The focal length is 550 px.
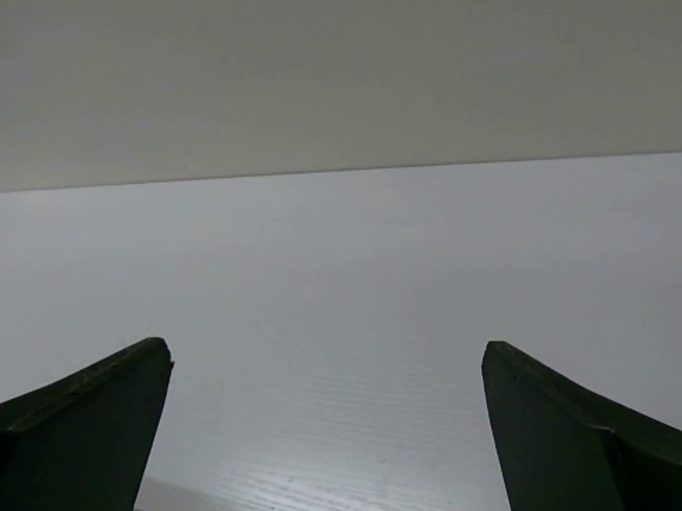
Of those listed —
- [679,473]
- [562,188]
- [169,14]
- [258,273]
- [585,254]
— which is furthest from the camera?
[258,273]

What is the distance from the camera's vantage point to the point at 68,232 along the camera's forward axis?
2.050ft

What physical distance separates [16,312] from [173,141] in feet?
0.94

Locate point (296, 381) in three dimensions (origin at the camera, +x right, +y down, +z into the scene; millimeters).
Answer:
(-35, 99, 431)

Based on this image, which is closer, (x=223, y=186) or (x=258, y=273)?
(x=258, y=273)

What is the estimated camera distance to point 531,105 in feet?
1.22

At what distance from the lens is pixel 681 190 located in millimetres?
375

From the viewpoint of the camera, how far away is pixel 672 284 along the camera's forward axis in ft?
1.16

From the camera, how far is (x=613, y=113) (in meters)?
0.36

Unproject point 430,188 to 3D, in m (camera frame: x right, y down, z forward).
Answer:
(0.073, -0.054, 0.455)

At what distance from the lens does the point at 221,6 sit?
341 mm

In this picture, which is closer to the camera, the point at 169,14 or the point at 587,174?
the point at 169,14

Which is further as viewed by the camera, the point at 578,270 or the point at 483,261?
the point at 483,261

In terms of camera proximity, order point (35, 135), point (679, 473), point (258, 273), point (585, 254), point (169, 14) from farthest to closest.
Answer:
point (35, 135), point (258, 273), point (585, 254), point (169, 14), point (679, 473)

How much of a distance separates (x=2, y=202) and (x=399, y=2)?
2.016 feet

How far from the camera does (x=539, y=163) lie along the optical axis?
425mm

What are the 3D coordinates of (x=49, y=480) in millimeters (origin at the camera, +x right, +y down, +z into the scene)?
(-49, 38, 90)

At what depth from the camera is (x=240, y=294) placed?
489 mm

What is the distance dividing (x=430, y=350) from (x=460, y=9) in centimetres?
22.4

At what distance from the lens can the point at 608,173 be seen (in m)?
0.40

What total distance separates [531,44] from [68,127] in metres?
0.41

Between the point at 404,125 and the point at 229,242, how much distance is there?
0.20 metres

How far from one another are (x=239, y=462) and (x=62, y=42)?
33.8 cm
